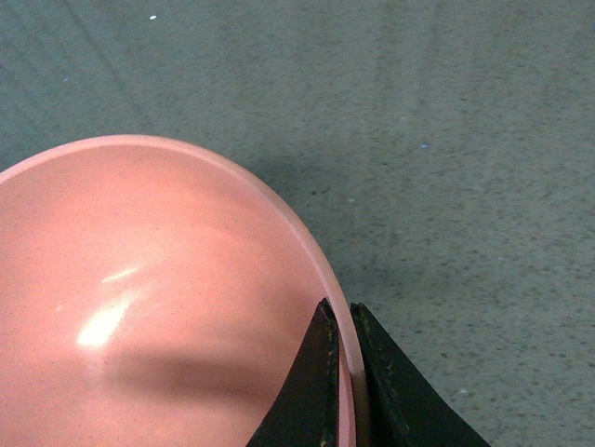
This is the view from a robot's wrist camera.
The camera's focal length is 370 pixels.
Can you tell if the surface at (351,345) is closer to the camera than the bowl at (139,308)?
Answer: yes
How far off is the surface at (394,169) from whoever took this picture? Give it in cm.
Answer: 28.8 cm or so.
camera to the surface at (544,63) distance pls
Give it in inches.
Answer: Looks like 12.2 in.
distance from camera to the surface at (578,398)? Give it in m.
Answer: 0.207 m.
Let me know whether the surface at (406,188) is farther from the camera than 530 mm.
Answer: no
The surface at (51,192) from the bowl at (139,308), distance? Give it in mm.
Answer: Roughly 52 mm.
